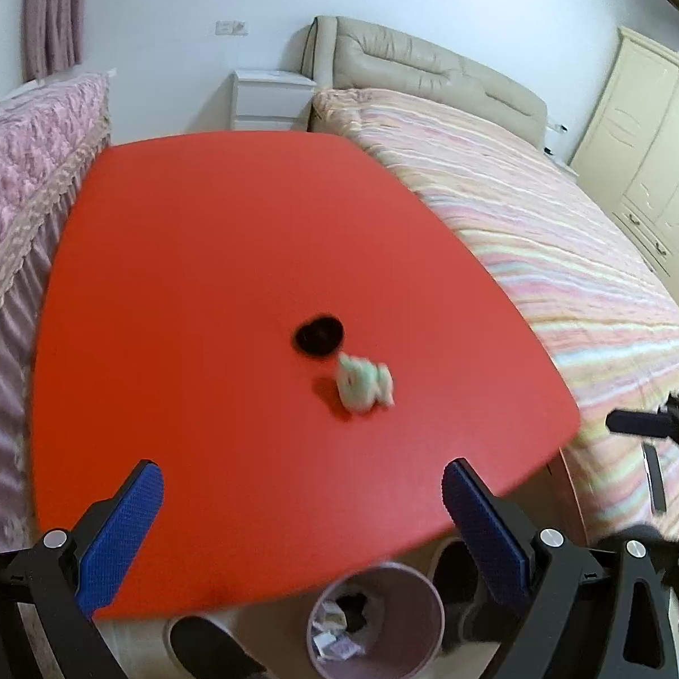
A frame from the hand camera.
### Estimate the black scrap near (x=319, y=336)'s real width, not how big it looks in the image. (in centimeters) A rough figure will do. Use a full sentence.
Side to side, the width of the black scrap near (x=319, y=336) is about 4 centimeters.

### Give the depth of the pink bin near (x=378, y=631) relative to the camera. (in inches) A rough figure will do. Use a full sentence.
Relative to the camera, the pink bin near (x=378, y=631) sits at a depth of 20 inches.

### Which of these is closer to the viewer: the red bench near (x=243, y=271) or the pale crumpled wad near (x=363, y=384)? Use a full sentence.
Comparing how far the red bench near (x=243, y=271) and the pale crumpled wad near (x=363, y=384) are from the camera, the nearer is the pale crumpled wad.

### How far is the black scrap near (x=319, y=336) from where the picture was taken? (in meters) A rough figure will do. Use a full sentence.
Along the camera's viewing axis, the black scrap near (x=319, y=336) is 0.28 meters out.

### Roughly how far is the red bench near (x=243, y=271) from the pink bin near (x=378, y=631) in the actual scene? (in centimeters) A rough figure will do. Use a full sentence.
The straight-line distance between the red bench near (x=243, y=271) and the pink bin near (x=378, y=631) is 65 centimeters.

